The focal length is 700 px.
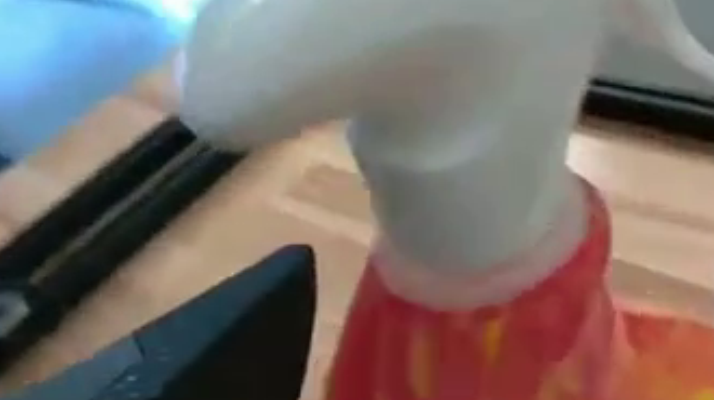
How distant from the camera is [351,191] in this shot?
0.457m

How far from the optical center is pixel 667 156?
394 mm

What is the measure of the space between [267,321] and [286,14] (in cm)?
5.6

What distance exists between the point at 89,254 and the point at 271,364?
399mm

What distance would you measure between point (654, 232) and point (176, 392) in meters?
0.337

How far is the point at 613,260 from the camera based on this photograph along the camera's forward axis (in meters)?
0.353

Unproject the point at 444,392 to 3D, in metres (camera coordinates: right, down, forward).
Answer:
(0.022, 0.047, 0.174)

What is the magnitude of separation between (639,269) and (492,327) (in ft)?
0.682

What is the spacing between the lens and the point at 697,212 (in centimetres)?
35.7

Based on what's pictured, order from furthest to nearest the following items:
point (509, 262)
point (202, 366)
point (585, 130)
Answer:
point (585, 130) > point (509, 262) > point (202, 366)

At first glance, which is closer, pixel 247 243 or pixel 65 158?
pixel 247 243

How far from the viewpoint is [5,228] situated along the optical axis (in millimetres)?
526

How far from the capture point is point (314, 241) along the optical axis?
433 mm

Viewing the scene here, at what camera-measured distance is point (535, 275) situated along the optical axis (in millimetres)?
167

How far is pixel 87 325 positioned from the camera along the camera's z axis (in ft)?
1.439

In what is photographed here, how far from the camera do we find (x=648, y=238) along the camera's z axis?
356 mm

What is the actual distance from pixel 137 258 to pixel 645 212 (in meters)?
0.311

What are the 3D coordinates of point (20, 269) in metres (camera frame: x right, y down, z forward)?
(-0.201, 0.041, 0.467)

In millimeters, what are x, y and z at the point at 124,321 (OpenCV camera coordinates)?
(-130, 69, 432)

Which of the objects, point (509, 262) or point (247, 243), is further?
point (247, 243)

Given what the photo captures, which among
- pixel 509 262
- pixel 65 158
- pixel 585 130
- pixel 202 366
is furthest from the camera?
pixel 65 158

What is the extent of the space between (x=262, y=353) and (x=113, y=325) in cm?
37.0
